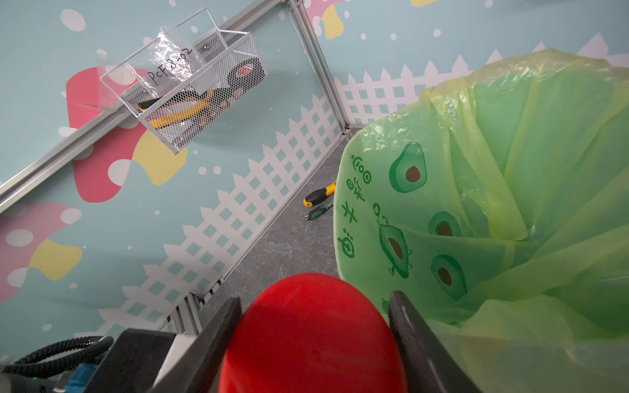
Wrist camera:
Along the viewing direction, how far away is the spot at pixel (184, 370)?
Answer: 6.1cm
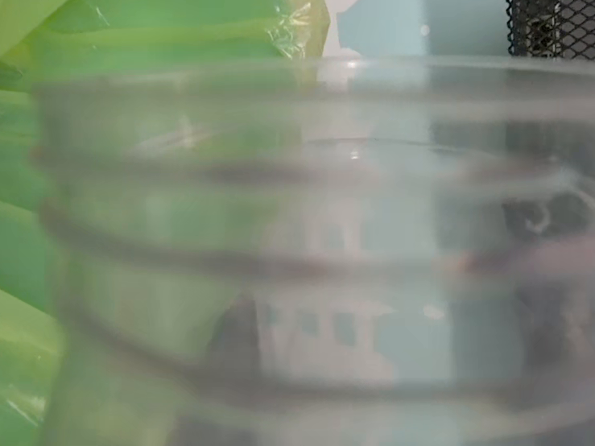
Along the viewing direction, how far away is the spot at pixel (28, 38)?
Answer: 24.3cm
